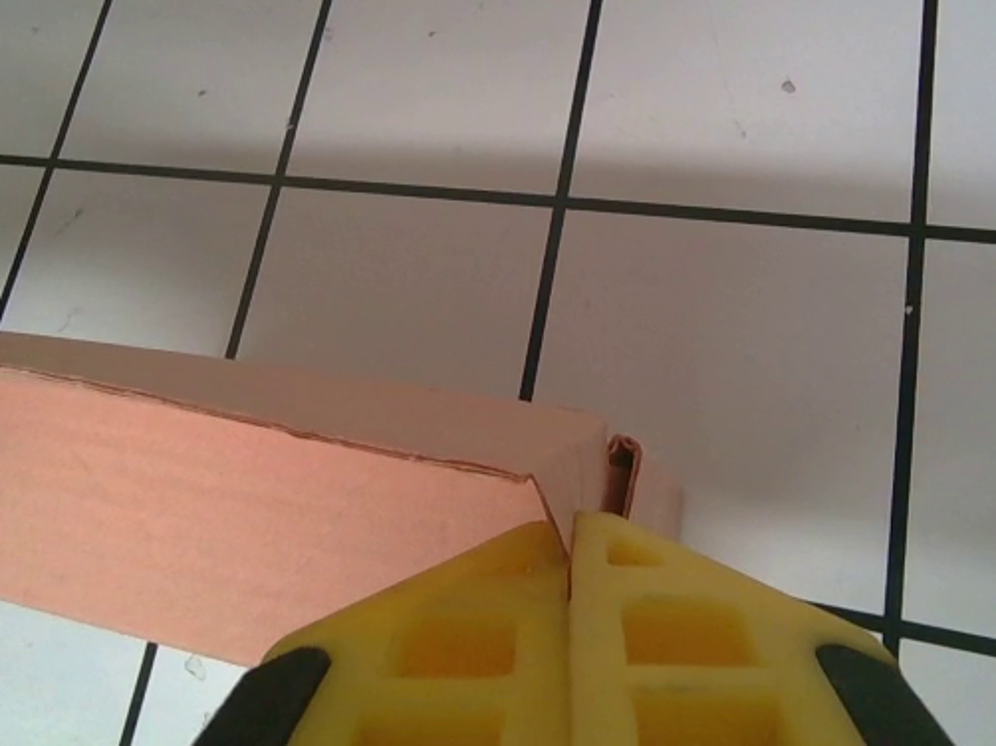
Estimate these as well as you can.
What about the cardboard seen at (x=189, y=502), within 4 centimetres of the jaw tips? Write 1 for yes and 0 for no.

0

